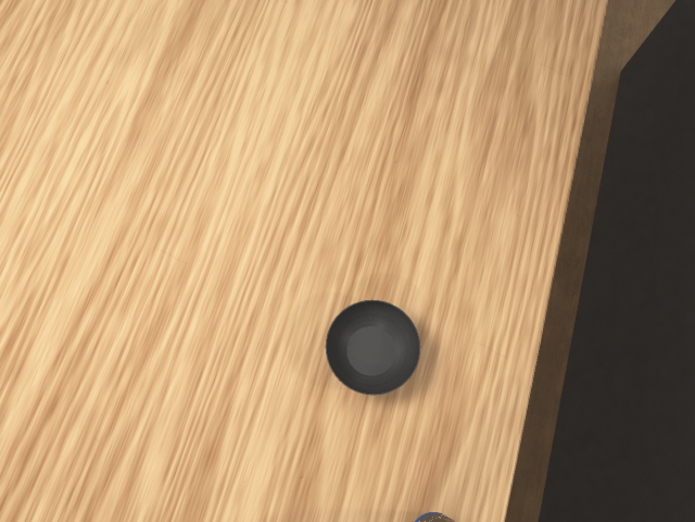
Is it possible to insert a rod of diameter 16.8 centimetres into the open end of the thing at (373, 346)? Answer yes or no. No.
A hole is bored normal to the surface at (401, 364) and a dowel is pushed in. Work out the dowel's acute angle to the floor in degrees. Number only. 49
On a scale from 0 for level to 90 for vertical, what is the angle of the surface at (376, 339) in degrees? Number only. 0
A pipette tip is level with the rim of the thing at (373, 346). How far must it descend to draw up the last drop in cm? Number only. 2.8
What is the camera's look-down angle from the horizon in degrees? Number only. 73
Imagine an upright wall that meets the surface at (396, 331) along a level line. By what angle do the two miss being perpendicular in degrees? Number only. 40
